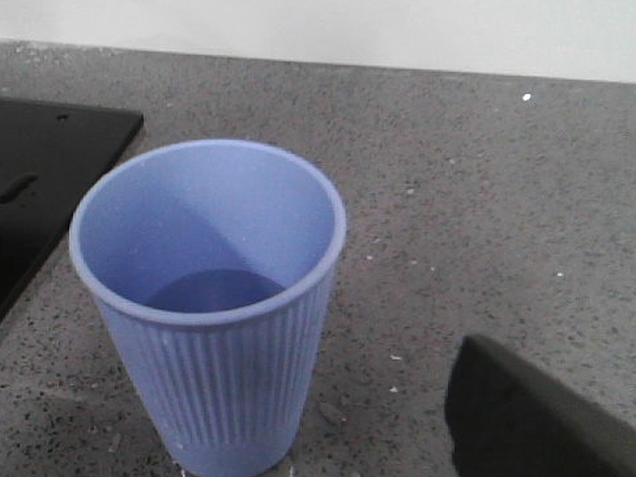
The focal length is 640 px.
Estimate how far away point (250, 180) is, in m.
0.226
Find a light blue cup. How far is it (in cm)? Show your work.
Location: (209, 242)
Endpoints: (166, 148), (300, 419)
Size in pixels = √((300 − 166)² + (419 − 148)²) = 302 px
Physical size ≈ 10.6 cm
Distance from the camera = focal length × physical size / size in pixels = 640 × 10.6 / 302 = 22.5 cm
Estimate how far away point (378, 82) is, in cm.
44.5
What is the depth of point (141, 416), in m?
0.260
